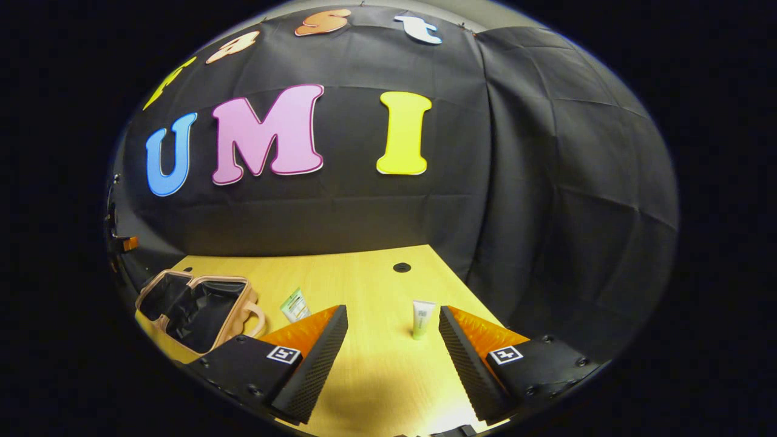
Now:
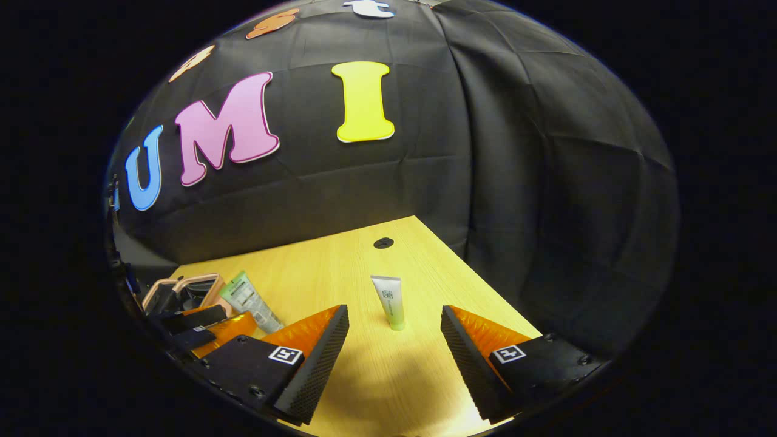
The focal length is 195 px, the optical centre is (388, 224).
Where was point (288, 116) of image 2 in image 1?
[334, 137]
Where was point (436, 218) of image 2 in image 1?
[446, 249]
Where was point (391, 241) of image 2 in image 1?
[408, 267]
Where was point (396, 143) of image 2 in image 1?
[425, 179]
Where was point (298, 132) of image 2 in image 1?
[340, 155]
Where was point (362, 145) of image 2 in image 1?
[396, 178]
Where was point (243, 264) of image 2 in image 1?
[263, 268]
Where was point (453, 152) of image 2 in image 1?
[472, 191]
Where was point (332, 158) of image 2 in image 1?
[368, 186]
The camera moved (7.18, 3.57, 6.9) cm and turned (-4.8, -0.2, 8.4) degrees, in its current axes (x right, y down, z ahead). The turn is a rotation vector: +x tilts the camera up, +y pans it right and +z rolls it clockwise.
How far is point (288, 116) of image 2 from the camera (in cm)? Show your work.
In image 1: (334, 137)
Lens distortion: too large to triangulate
Depth: about 38.5 cm
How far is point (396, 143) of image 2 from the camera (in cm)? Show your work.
In image 1: (425, 179)
Lens distortion: too large to triangulate
Depth: about 52.6 cm
